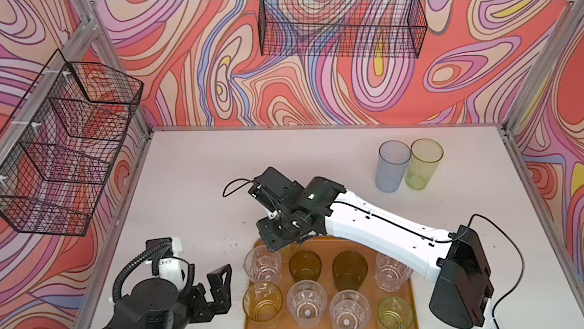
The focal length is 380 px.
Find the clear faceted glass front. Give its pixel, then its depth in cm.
(306, 300), 87.0 cm
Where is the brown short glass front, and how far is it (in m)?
(303, 264), 0.858 m
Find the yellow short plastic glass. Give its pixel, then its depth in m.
(262, 301), 0.870 m
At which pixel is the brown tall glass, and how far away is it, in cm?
(349, 268), 85.6 cm
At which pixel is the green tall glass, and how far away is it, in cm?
(426, 153), 98.3 cm
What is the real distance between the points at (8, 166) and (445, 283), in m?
0.729
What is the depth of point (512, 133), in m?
1.270
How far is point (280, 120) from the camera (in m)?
1.260
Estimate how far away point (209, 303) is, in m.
0.603
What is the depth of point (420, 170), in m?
1.004
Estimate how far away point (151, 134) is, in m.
1.234
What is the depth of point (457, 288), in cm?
48.3
